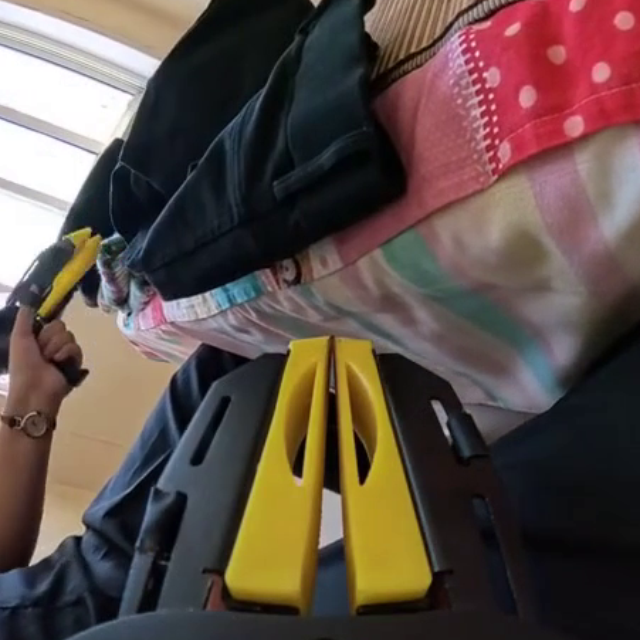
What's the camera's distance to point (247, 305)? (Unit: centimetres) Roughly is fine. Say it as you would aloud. forty-three centimetres
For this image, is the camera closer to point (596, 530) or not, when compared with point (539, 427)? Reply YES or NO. YES
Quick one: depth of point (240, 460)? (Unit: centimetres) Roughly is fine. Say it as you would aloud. eight centimetres
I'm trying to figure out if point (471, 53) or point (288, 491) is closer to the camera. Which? point (288, 491)
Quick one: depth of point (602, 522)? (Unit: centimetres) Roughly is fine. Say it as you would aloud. eleven centimetres
